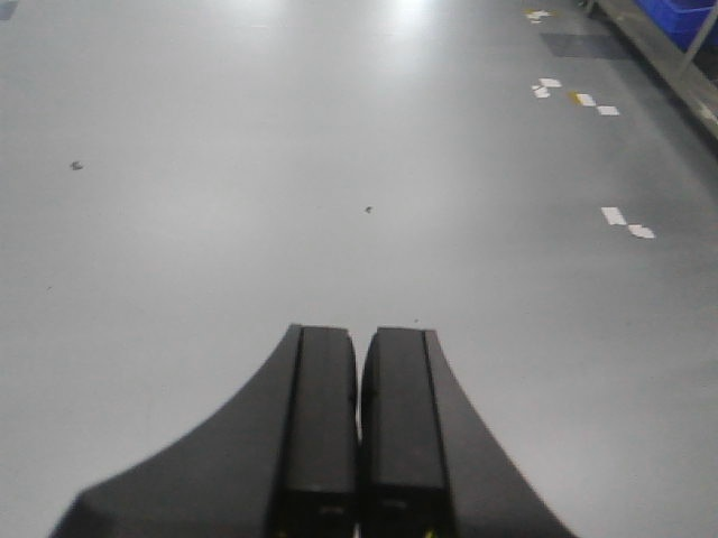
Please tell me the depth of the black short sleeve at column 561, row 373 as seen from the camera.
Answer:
Black short sleeve not visible.
